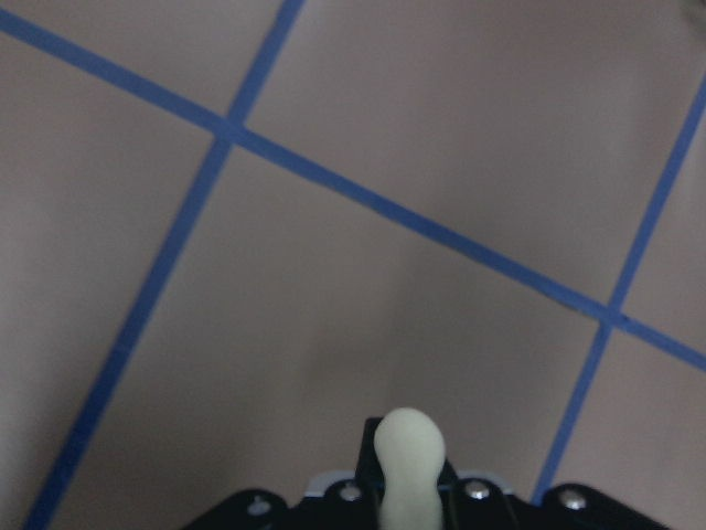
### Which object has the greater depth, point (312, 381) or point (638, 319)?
point (638, 319)

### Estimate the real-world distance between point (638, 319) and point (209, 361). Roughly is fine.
25 cm

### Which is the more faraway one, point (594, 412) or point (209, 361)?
point (594, 412)

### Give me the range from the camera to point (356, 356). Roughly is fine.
27 cm

